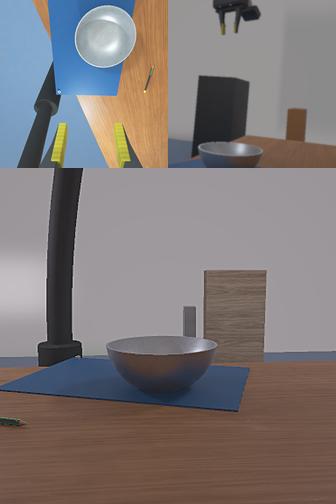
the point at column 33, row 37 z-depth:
126.3 cm.
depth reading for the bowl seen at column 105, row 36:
41.8 cm.
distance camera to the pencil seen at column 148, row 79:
49.8 cm.
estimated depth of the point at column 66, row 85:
51.6 cm.
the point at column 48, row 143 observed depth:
208.8 cm.
